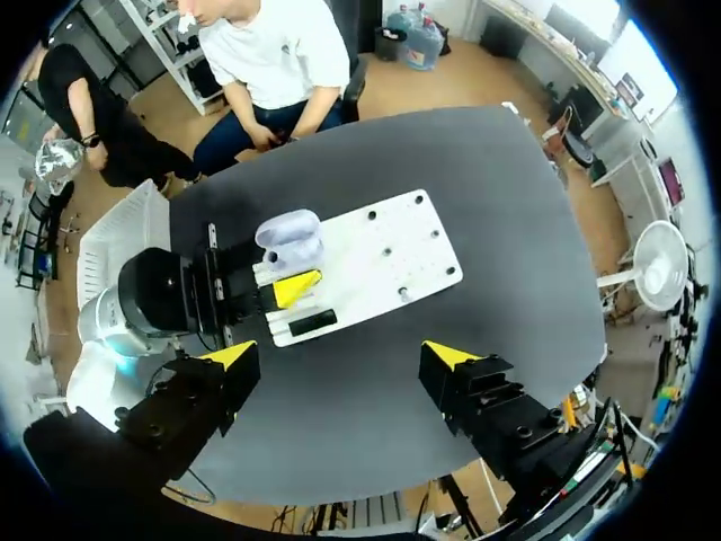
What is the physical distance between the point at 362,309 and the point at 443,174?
26.9 centimetres

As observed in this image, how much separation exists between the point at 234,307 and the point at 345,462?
1.042ft

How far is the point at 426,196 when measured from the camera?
14.18 inches

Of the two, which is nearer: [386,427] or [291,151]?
[386,427]

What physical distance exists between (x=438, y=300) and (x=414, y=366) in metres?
0.105

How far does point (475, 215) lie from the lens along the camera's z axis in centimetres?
35.7

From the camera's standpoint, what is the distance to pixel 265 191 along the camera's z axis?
0.385 meters

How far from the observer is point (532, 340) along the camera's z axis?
30.8cm

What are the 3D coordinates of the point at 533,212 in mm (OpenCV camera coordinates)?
(362, -98, 353)

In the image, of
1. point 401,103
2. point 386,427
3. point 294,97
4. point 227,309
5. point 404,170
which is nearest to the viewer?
point 227,309

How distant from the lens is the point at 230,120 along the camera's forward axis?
0.707 metres

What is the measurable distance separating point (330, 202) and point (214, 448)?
50.5cm

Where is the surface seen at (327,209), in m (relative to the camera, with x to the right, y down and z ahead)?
(-0.032, -0.085, 0.370)

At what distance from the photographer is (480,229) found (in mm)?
352

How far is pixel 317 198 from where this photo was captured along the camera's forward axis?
37.5 centimetres

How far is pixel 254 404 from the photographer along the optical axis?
0.313 meters

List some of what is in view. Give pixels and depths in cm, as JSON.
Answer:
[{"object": "open-lidded earbud case", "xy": [290, 236], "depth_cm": 17.0}]

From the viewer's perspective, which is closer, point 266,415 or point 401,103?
point 266,415
